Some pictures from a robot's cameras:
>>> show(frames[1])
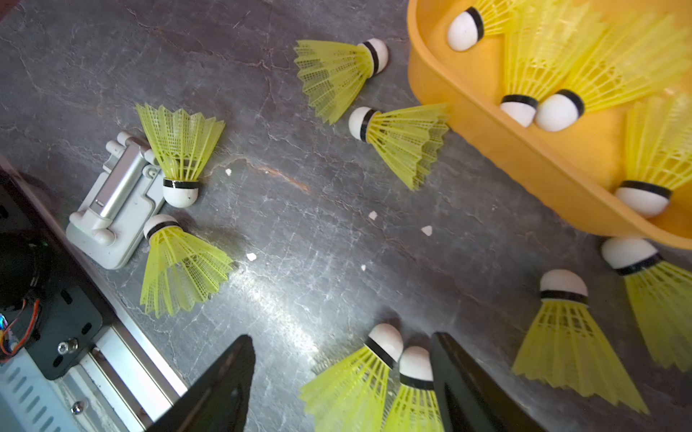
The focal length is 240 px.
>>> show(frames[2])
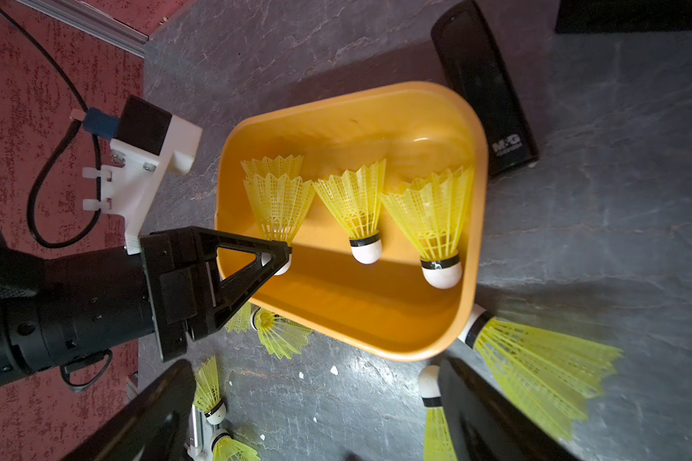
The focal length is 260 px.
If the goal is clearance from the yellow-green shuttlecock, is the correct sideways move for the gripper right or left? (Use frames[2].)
right
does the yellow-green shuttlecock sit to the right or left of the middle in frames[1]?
left
